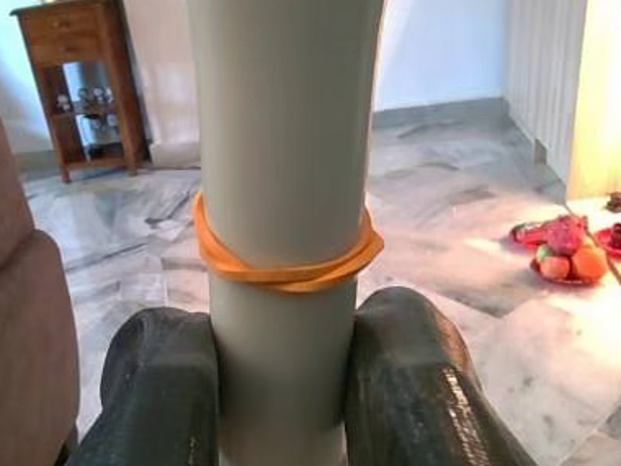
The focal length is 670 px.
From the look of it, the surface at (218, 162) is 0.078 m from the camera.
The distance from the camera to the surface at (249, 265) is 0.081 m.
Measured from the camera, the surface at (339, 71) is 0.073 m away.
Comparing the surface at (22, 443) with the surface at (249, 332), the nearer to the camera is the surface at (249, 332).
From where the picture was taken, the surface at (280, 61) is about 0.070 m away.
As the crow flies, the surface at (249, 265) to the surface at (339, 71) is 0.025 m.
